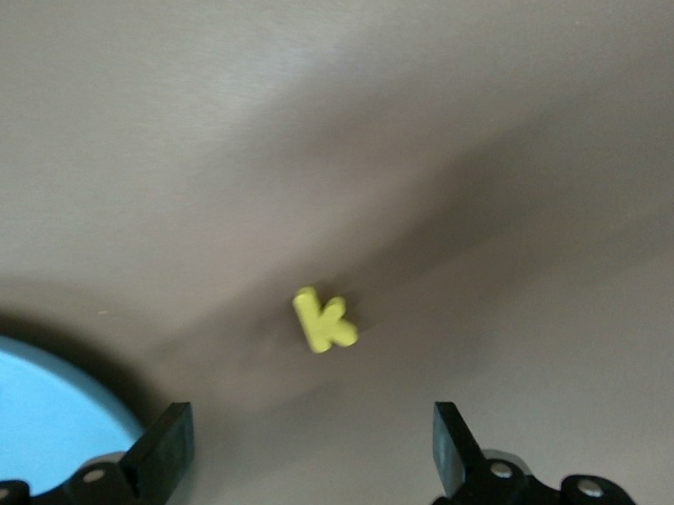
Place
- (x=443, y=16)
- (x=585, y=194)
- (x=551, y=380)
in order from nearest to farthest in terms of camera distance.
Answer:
(x=443, y=16) < (x=585, y=194) < (x=551, y=380)

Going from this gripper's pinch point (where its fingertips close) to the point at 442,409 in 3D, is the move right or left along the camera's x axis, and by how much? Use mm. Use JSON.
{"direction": "right", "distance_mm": 46}

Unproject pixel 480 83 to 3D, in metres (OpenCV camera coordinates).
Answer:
(0.057, -0.070, 0.164)

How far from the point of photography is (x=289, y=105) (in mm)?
167

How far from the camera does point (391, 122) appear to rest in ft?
0.554

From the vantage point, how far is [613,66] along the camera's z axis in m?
0.161

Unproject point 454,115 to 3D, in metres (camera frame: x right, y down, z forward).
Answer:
(0.047, -0.059, 0.168)

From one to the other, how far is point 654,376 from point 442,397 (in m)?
0.111

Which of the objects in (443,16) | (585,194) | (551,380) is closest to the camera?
(443,16)

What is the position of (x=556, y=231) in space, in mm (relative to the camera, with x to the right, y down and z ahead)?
(99, -12, 185)

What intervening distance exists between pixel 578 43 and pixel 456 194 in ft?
0.240

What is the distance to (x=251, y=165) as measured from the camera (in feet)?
0.576

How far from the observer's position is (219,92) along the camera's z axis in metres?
0.165

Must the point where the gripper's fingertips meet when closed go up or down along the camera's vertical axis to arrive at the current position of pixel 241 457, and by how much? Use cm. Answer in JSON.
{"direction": "down", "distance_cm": 5.3}

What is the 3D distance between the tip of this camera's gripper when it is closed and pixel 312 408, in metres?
0.061

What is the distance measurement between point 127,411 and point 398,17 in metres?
0.218

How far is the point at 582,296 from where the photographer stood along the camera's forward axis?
0.197 meters

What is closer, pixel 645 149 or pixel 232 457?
pixel 645 149

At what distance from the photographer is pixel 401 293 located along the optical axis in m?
0.197

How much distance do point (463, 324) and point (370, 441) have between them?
0.088m

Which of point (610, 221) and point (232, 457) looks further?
point (232, 457)

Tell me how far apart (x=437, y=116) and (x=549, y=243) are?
0.079 m

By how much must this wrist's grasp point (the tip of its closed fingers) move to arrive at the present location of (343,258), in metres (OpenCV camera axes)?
(0.012, -0.062, 0.026)

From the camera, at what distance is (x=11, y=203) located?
0.182 metres

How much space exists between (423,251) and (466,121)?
5.9cm

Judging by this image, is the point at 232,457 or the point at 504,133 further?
the point at 232,457

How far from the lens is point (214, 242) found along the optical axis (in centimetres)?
18.8
